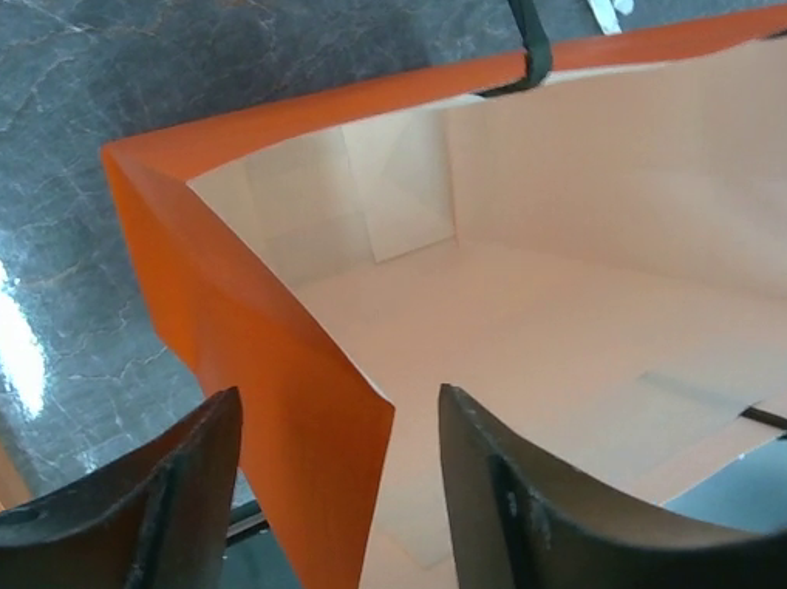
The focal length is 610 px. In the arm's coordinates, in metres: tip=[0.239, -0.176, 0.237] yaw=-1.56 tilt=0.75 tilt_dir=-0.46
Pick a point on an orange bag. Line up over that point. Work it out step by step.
Orange bag: pixel (422, 248)
Spot straight below the gripper: (188, 279)
Offset right in the picture ≈ 0.150 m
Offset up in the picture ≈ 0.012 m
Picture right, in the arm's axes = (cos(yaw), sin(yaw)) = (cos(-1.56), sin(-1.56)) = (0.011, -1.000)
Picture up, in the arm's axes = (-sin(yaw), cos(yaw)) = (1.000, 0.011)
Move = offset right × picture right + offset up × picture up = 0.150 × (0.011, -1.000) + 0.012 × (1.000, 0.011) = (0.014, -0.150) m
Target = tip + move = (0.239, -0.176) + (0.014, -0.150) = (0.253, -0.326) m
Distance to move = √(0.014² + (-0.150)²) = 0.151 m
Lined up before the move (within 0.02 m)? 0.151 ≥ 0.02, so no
